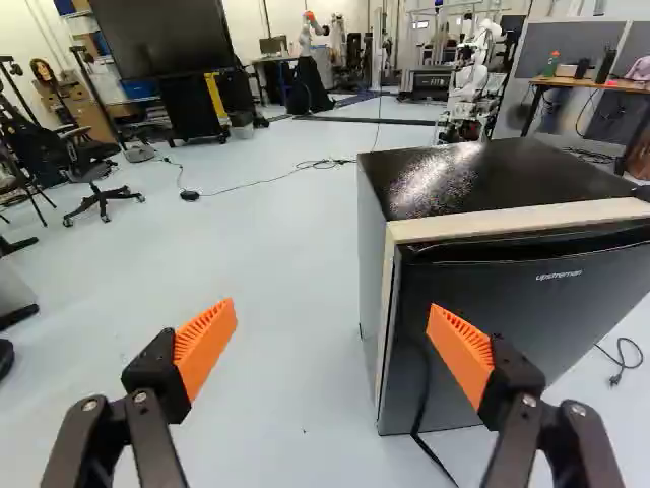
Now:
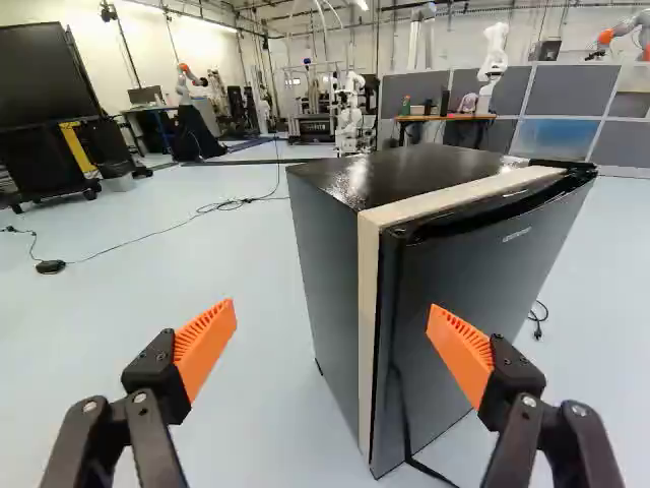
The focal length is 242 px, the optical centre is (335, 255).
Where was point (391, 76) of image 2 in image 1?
[540, 25]
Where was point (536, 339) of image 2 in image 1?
[610, 384]
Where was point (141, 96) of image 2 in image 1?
[270, 45]
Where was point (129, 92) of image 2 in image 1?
[260, 40]
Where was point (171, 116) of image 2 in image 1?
[291, 67]
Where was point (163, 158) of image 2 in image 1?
[279, 109]
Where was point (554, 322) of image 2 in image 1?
[640, 373]
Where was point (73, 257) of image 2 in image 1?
[205, 191]
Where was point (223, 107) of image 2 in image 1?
[340, 56]
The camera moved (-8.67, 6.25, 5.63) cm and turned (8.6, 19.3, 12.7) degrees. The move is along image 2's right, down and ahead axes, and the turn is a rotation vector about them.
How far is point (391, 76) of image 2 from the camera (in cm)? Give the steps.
Match in image 1: (540, 25)
Lens distortion: too large to triangulate
Depth ≈ 288.2 cm
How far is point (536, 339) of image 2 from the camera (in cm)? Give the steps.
Match in image 1: (610, 384)
Lens distortion: too large to triangulate
Depth ≈ 106.9 cm
